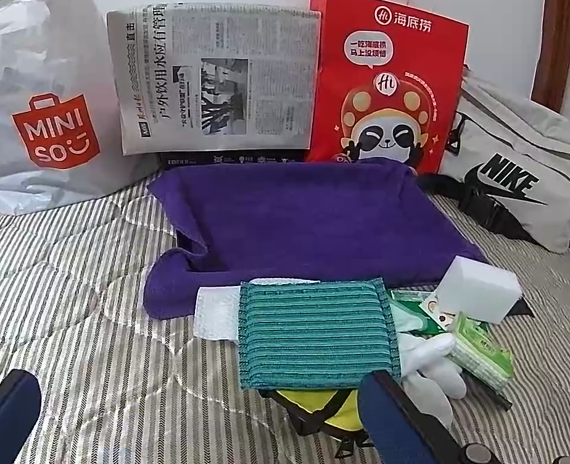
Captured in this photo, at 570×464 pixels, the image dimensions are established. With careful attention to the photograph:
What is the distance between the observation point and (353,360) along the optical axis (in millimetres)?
254

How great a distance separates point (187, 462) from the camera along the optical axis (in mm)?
217

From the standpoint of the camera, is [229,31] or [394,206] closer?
[229,31]

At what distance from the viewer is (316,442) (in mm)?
245

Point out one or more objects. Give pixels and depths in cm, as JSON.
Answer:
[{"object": "yellow pouch", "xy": [321, 408], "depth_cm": 24.1}, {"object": "green tissue pack", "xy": [484, 349], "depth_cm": 29.1}, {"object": "striped bed", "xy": [114, 454], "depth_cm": 21.0}, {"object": "red paper bag", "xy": [388, 83], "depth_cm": 50.4}, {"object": "purple towel", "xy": [305, 222], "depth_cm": 46.1}, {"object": "grey Miniso bag", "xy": [40, 108], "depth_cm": 32.8}]

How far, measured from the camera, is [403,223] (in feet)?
1.594

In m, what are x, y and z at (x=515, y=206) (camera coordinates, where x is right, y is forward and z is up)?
(0.371, 0.523, 0.047)

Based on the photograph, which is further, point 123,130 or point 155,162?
point 155,162

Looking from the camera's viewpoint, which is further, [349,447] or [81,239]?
[81,239]

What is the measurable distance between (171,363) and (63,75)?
11.92 inches

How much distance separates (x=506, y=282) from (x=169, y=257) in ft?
1.085

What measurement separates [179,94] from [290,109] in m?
0.151

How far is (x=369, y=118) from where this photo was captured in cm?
52.4

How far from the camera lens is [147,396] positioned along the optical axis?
0.836 feet

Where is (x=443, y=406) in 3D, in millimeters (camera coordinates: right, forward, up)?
(130, 255, -128)

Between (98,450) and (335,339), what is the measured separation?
189 mm

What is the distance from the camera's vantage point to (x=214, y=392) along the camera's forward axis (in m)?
0.268

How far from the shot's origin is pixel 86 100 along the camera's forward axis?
35.4 centimetres
